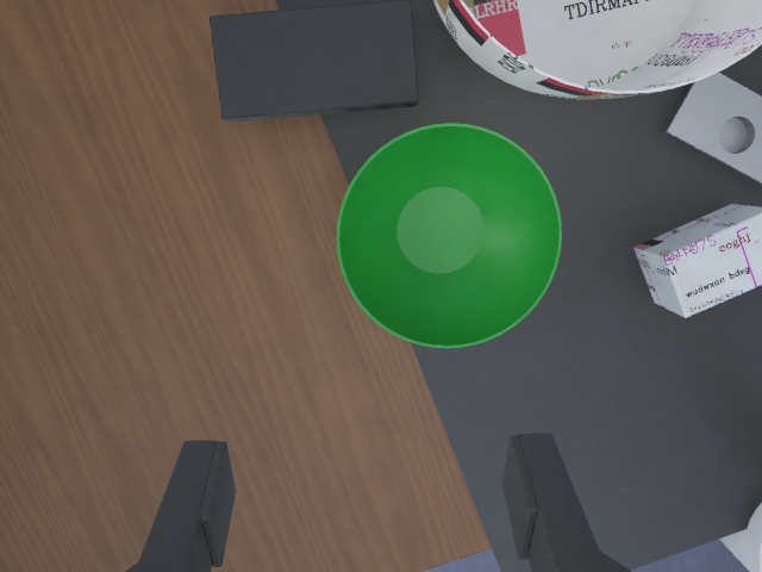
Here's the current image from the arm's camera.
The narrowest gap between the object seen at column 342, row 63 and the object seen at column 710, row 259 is 15.8 centimeters.
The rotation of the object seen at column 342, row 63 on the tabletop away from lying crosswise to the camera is 5 deg.
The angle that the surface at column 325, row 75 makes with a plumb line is 90 deg.
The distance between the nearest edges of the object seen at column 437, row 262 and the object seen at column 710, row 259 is 5.9 centimeters.
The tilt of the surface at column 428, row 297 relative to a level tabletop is 42 deg.
